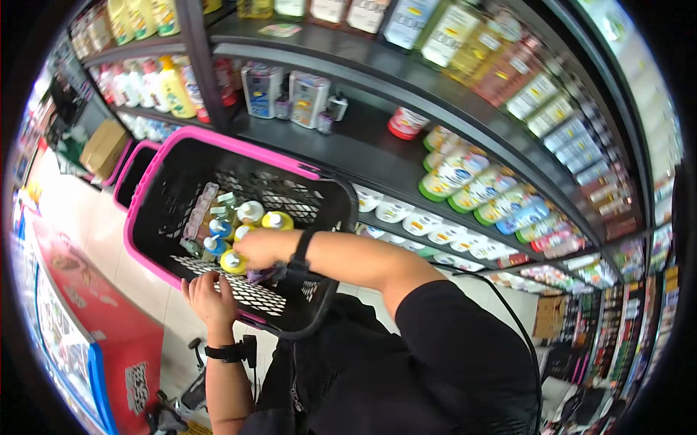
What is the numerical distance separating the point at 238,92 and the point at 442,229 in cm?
94.2

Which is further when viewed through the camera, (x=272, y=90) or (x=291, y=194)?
(x=291, y=194)

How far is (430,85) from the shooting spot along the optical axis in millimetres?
377

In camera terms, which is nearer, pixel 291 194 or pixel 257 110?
pixel 257 110

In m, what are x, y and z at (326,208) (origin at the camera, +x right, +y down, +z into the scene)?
(-0.065, -0.013, 0.626)

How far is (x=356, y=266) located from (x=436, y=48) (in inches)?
16.29

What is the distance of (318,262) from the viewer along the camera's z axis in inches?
13.96

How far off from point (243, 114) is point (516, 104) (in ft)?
2.462

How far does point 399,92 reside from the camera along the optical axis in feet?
1.085

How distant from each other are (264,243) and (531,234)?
0.897 m

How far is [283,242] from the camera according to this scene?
0.372m

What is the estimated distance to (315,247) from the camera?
0.358 metres

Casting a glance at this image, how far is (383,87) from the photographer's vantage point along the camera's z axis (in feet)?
1.079

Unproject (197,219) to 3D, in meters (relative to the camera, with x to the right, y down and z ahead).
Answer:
(-0.491, 0.018, 0.604)

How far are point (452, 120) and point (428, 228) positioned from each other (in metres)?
0.623

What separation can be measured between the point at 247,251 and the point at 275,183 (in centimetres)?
50.9

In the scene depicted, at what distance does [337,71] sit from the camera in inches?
12.53

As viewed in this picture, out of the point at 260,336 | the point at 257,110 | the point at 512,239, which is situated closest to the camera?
the point at 260,336

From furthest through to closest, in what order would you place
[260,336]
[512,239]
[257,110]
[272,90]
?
[512,239]
[257,110]
[272,90]
[260,336]

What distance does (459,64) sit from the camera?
0.325 metres

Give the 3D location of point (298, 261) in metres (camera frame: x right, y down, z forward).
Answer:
(-0.085, 0.080, 0.363)

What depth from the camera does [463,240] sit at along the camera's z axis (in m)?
0.901
